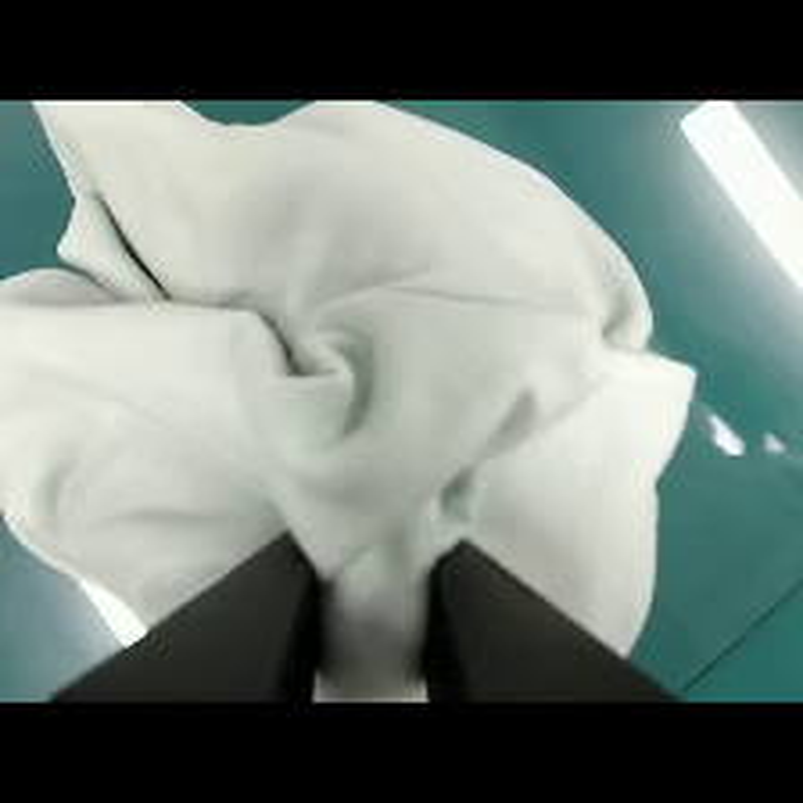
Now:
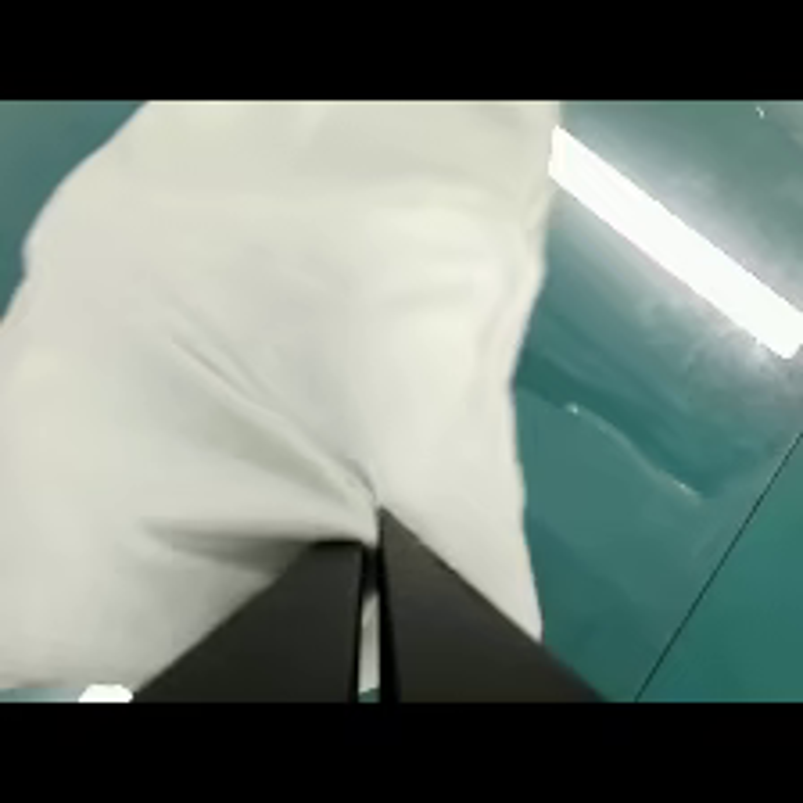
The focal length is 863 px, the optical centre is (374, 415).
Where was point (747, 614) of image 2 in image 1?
out of view
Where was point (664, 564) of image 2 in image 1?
[758, 557]
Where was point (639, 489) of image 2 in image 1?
[753, 470]
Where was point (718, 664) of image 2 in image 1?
[788, 676]
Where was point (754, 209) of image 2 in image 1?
out of view
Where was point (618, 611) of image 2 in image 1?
[695, 591]
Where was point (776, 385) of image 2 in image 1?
out of view
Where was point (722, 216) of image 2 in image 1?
out of view
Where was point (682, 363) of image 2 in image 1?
out of view
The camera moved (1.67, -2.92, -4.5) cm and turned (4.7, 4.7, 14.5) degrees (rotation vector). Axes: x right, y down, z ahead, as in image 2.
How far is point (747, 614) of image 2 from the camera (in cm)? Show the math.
Match in image 1: out of view, so can't triangulate
Estimated depth ≈ 62.4 cm
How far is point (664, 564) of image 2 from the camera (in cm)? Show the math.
Match in image 1: (758, 557)
Lens distortion: small
Corrected for the turn = (758, 557) rotated by (-4.7, -4.7, -14.5) degrees = (712, 533)
Parallax in x = 712 - 664 = 48 px
Pixels from centre = 712 - 374 = 338 px
Depth = (focal length × move right - pixels from centre × move ahead) / parallax = (863 × 1.67 - 338 × (-4.5)) / 48 = (1441.21 - (-1521)) / 48 = 2962.21 / 48 = 61.7 cm
